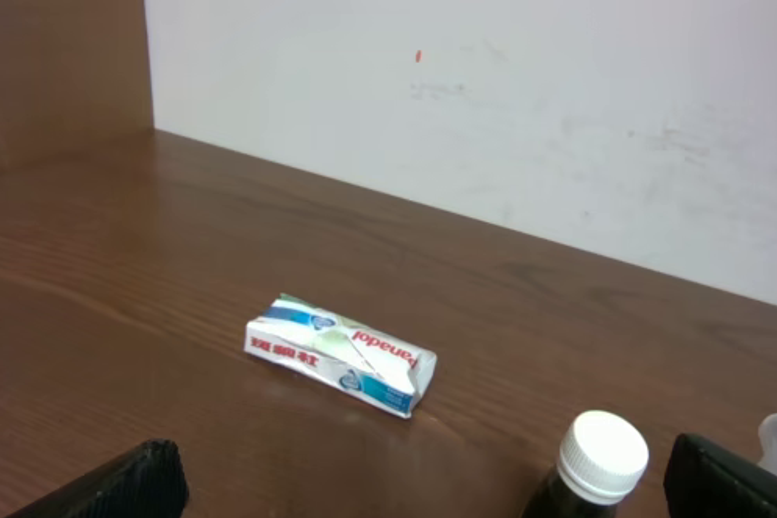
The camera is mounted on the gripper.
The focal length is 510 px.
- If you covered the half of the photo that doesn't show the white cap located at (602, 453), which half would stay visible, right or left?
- Right.
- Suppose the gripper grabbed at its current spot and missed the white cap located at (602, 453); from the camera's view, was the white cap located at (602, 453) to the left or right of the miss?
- Right.
